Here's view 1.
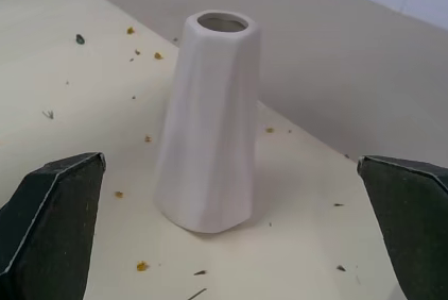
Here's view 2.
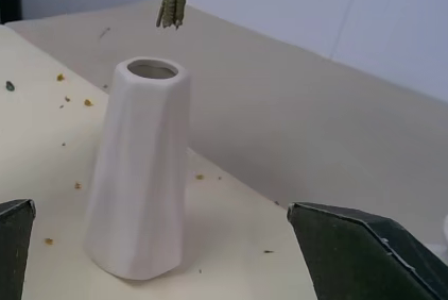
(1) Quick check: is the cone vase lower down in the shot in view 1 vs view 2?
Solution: no
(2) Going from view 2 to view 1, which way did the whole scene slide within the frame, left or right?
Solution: right
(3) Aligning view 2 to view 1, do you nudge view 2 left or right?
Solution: right
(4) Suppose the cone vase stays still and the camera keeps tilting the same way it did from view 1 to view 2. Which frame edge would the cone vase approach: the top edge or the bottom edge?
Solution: the bottom edge
